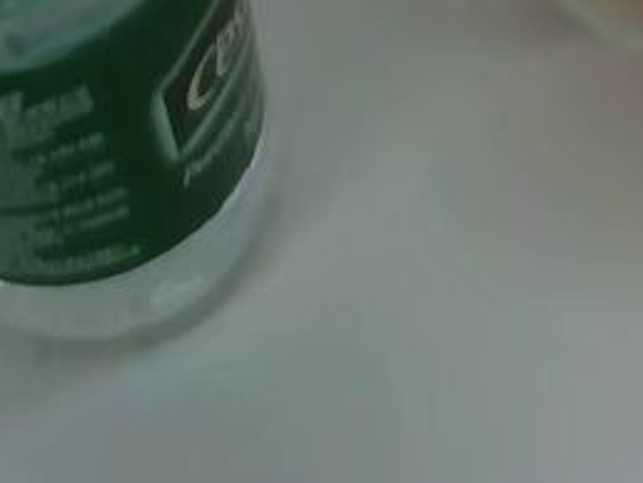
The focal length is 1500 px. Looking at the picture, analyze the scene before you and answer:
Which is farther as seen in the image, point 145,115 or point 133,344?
point 133,344

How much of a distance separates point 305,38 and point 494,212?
4.6 cm

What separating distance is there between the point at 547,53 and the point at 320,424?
0.244 feet

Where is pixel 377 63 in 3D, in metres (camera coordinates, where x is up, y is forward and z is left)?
(0.030, 0.257, -0.009)

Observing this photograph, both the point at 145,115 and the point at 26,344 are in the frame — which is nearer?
the point at 145,115

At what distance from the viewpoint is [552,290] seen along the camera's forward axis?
236mm

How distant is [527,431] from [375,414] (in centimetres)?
2.3

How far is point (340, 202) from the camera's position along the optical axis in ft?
0.806

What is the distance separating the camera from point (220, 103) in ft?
0.645

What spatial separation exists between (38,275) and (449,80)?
3.26 inches

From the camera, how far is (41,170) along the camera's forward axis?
0.182 meters

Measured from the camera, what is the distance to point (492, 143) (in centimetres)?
24.9

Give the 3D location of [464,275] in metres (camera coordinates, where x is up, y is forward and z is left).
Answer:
(-0.005, 0.238, -0.022)

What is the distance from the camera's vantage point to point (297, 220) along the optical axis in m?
0.245

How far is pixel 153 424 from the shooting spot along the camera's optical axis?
0.230 meters

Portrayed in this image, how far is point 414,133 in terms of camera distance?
0.251m

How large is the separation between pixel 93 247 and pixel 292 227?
50 millimetres

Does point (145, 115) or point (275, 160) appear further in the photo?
point (275, 160)

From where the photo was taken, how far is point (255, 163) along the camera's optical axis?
0.222m

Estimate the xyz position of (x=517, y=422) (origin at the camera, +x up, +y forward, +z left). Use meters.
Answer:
(-0.027, 0.227, -0.029)

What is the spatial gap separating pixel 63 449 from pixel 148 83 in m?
0.074
